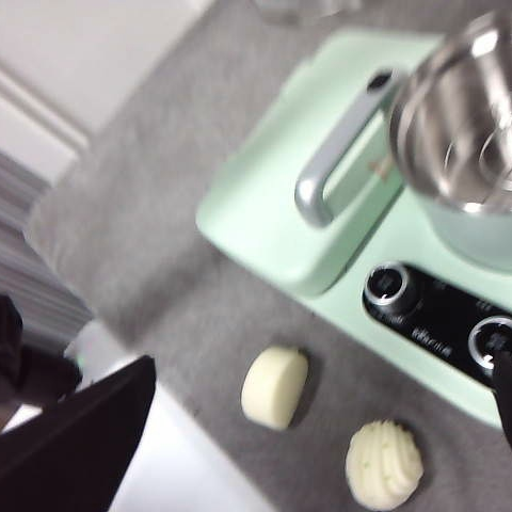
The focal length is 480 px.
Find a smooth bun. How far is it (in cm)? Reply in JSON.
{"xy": [273, 387], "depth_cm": 38.4}
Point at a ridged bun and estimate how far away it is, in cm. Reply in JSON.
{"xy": [383, 465], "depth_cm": 33.0}
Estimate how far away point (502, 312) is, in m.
0.31
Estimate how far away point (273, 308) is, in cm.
47.2
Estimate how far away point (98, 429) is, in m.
0.10
